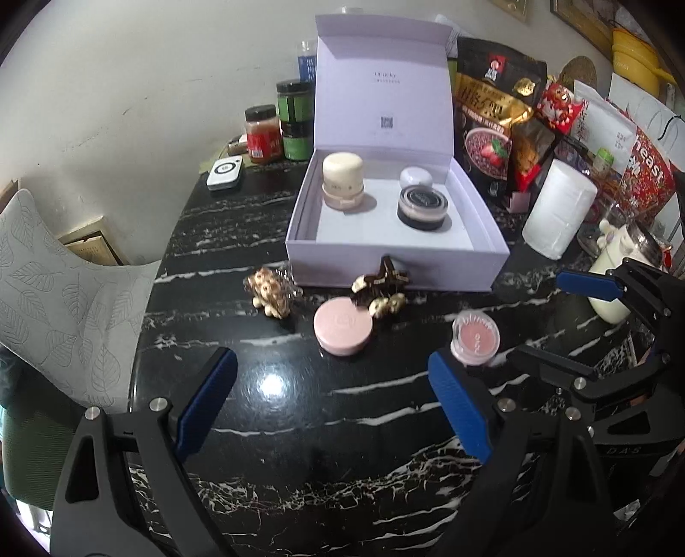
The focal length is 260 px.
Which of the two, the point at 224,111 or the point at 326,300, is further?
the point at 224,111

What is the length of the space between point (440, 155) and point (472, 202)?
0.361 ft

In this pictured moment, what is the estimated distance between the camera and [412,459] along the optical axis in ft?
0.53

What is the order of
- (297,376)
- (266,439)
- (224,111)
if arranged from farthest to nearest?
(224,111) → (297,376) → (266,439)

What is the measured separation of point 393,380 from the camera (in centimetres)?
20.7

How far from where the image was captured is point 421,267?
0.798 ft

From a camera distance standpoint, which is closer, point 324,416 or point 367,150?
point 324,416

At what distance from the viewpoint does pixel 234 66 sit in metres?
0.41

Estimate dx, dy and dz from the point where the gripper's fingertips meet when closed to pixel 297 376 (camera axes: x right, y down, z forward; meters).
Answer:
(-0.031, 0.052, 0.082)

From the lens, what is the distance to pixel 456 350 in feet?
0.71

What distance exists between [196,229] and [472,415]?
0.39m

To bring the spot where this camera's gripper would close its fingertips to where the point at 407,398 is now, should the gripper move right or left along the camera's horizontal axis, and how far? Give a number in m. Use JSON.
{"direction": "right", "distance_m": 0.062}

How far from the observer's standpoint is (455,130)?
1.309 ft

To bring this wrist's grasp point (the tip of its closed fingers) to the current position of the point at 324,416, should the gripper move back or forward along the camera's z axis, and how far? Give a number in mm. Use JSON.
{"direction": "forward", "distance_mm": 58}

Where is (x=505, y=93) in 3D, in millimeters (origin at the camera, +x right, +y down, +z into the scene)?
(258, -272, 259)

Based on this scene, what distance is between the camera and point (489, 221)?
10.25 inches

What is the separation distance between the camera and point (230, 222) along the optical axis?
0.35 metres

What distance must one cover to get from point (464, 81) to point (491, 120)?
0.13 meters

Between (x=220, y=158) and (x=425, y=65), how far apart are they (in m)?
0.45

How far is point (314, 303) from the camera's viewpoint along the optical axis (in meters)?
0.26

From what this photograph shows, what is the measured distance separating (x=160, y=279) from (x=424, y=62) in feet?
1.72

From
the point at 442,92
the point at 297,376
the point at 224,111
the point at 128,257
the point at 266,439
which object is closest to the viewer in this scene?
the point at 266,439

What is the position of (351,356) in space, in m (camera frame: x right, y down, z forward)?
(0.015, 0.072, 0.224)

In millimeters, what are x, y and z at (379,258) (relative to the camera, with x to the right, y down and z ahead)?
(42, -15, 238)

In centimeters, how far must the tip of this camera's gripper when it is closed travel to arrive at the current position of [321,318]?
9.5

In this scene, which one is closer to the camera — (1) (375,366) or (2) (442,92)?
(1) (375,366)

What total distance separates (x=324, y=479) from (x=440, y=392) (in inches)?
5.18
